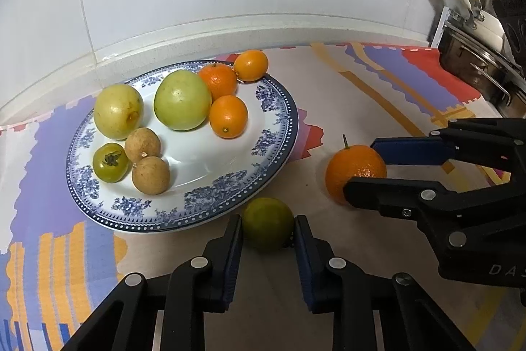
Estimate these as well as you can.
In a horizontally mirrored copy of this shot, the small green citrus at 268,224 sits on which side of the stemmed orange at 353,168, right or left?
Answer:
right
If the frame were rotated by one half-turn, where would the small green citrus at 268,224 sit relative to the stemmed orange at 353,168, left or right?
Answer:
right
